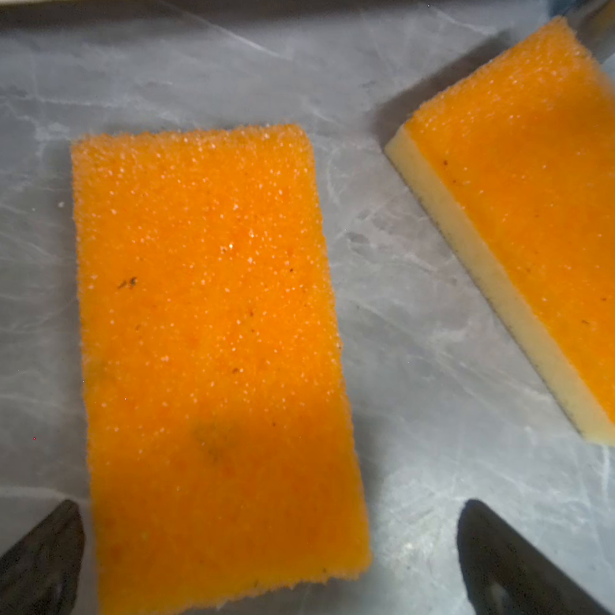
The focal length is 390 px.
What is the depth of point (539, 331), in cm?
12.1
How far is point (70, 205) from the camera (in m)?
0.12
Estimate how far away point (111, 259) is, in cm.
10.2
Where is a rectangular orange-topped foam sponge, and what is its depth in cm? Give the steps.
Position in the image: (226, 486)
Edge pixels: (84, 382), (340, 362)
Size in the image = √((340 − 84)² + (382 − 362)²) = 257 px
Physical size ≈ 6.6 cm
Depth = focal length × physical size / size in the image = 390 × 6.6 / 257 = 10.0 cm
